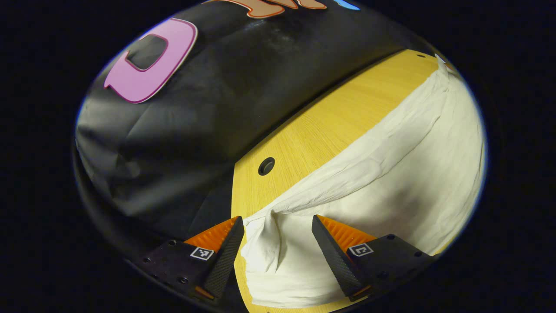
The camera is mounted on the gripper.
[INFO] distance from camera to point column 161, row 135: 0.247 metres
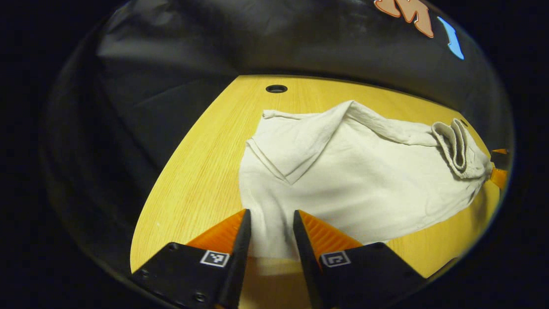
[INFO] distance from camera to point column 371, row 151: 0.178 metres
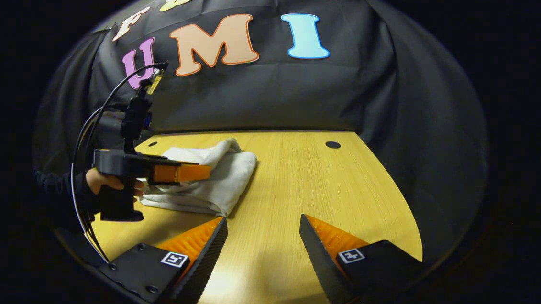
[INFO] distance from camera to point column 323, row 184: 0.339 metres
